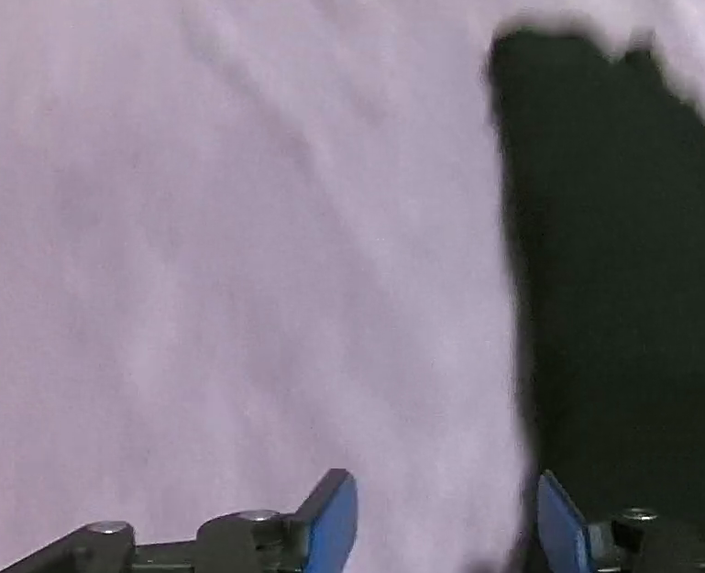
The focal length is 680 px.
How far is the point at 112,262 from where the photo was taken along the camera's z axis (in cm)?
22.0

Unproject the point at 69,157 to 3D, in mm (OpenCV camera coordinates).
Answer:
(-108, -49, 241)

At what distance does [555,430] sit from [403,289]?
0.230 ft

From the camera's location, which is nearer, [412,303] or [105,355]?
[105,355]

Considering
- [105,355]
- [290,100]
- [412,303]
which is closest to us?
[105,355]

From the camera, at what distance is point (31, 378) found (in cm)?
18.9

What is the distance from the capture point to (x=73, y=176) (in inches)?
9.31

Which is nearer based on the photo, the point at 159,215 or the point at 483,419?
the point at 483,419

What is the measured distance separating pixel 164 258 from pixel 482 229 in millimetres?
119

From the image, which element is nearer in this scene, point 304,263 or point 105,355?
point 105,355

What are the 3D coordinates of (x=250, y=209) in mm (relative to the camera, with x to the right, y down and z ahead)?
(-37, -27, 242)

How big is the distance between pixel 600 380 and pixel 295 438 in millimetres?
98

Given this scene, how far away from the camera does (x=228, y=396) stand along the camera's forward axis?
7.76 inches

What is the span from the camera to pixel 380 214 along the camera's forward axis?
25.2cm

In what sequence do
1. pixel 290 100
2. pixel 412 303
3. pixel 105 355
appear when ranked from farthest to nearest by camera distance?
pixel 290 100
pixel 412 303
pixel 105 355

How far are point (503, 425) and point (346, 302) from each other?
2.55 inches

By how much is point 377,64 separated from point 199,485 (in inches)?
8.28

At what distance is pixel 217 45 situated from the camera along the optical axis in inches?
11.58

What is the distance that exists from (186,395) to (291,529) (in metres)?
0.099

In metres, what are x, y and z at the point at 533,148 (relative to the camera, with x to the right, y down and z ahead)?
(0.075, -0.059, 0.279)

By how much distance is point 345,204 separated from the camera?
251 mm

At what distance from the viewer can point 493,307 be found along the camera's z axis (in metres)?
0.235

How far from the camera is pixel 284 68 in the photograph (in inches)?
11.56
